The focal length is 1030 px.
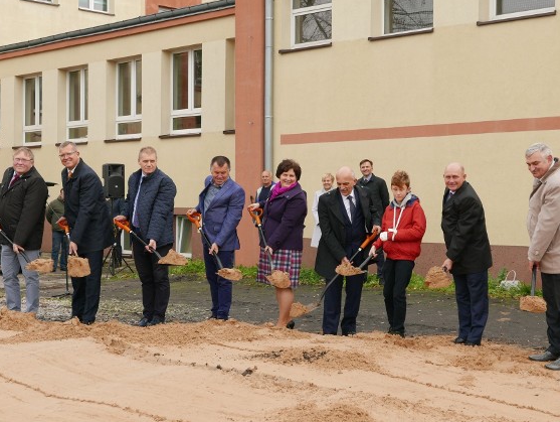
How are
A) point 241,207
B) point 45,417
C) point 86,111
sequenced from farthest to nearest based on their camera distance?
point 86,111, point 241,207, point 45,417

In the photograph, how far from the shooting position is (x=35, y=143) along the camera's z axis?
2680 centimetres

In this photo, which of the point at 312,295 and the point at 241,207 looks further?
the point at 312,295

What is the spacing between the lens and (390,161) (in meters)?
17.3

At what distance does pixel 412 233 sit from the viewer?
10.3 metres

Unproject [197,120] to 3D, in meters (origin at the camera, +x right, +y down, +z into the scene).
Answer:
(-1.78, -1.95, 22.25)

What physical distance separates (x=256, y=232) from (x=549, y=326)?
10.3 meters

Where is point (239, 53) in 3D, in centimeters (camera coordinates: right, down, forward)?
(-77, -299, 1964)

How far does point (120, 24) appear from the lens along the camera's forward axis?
2384 centimetres

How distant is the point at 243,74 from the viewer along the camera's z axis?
19498 millimetres

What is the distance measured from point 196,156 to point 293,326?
10930 mm

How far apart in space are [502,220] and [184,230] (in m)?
8.65

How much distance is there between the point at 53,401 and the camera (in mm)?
7004

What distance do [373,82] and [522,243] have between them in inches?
156

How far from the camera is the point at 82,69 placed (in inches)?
1013

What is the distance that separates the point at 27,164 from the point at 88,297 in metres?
1.69

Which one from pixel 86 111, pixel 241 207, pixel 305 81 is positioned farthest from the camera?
pixel 86 111

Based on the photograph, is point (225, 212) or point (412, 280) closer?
point (225, 212)

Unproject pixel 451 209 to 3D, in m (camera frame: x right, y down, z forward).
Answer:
(1.69, -0.01, 10.10)

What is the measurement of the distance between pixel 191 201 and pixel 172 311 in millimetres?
8288

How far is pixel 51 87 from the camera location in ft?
85.9

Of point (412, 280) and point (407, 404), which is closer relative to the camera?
point (407, 404)

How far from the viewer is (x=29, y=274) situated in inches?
453
